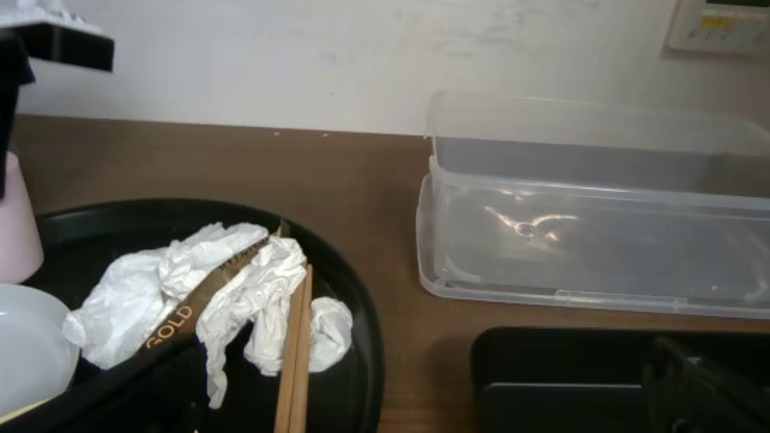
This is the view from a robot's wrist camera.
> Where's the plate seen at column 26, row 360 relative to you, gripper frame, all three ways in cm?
23.8 centimetres to the left / 13.5 centimetres down / 13.1 centimetres forward
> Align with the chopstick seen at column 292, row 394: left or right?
Left
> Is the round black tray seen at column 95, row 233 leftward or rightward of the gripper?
Left
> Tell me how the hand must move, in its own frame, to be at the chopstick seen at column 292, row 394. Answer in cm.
7.1 centimetres to the left / 13.4 centimetres down / 10.8 centimetres forward
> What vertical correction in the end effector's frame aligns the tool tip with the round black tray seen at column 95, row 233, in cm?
11.9 centimetres down
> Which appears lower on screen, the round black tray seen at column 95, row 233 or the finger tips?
The finger tips
